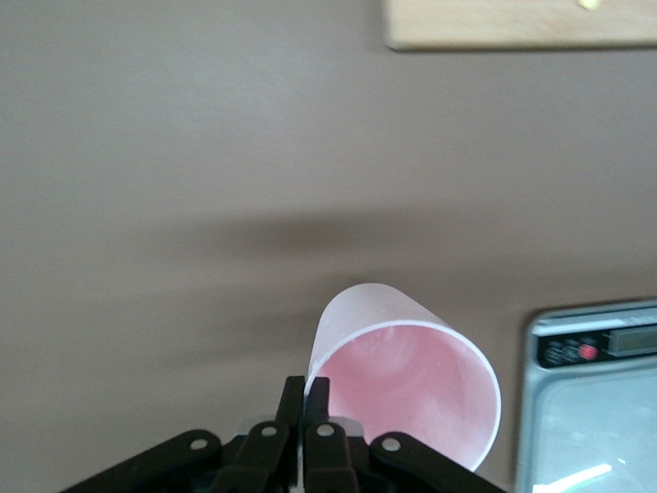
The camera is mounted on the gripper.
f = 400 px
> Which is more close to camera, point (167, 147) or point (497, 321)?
It's point (167, 147).
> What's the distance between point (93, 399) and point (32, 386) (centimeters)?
Around 4.3 cm, point to point.
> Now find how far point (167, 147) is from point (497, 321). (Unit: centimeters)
28.9 cm
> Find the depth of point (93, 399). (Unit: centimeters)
About 30.1 cm from the camera.
